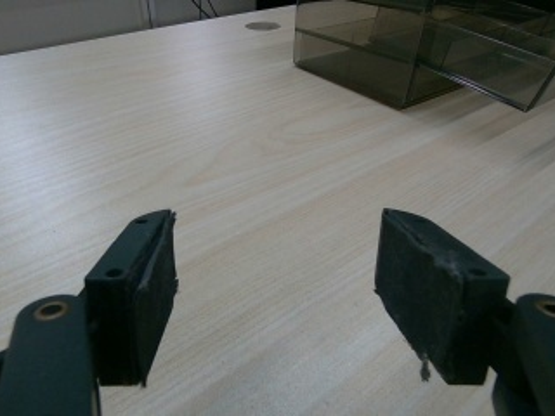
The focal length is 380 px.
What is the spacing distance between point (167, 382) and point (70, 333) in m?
0.127

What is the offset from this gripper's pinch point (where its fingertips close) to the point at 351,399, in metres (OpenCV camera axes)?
(0.032, 0.078, 0.056)

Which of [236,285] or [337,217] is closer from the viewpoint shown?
[236,285]

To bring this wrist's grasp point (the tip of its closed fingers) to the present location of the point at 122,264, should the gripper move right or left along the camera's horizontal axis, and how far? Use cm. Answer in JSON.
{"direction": "left", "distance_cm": 3.1}

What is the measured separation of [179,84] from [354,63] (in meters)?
0.205

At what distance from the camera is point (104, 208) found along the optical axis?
26.0 centimetres

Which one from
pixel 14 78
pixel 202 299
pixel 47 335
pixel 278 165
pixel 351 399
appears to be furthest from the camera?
pixel 14 78

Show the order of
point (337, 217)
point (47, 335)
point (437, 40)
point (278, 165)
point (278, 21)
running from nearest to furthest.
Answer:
point (47, 335) → point (337, 217) → point (278, 165) → point (437, 40) → point (278, 21)

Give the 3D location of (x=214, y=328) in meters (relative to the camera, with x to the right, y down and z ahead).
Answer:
(-0.033, 0.062, 0.193)

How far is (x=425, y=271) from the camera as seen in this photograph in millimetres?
84

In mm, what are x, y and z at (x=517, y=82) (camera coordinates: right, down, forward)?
(197, -104, 326)

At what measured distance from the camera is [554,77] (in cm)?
30.9

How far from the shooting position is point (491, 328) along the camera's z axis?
0.075 metres

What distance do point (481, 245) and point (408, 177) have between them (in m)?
0.080

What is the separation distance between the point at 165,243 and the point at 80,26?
232.8cm

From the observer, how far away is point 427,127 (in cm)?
38.2

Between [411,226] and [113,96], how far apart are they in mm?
406

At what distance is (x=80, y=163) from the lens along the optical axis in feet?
0.990

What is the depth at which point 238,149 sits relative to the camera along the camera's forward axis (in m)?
0.332

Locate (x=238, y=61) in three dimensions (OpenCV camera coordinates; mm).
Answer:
(-55, -203, 518)

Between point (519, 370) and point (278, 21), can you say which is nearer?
point (519, 370)

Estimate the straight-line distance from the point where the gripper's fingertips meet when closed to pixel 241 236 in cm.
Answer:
13.6

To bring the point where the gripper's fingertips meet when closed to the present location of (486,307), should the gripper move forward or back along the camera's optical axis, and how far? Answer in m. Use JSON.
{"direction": "back", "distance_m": 0.040}

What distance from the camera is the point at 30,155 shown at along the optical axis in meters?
0.309

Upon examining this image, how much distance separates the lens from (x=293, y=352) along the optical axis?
186mm

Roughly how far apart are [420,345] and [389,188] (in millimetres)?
223
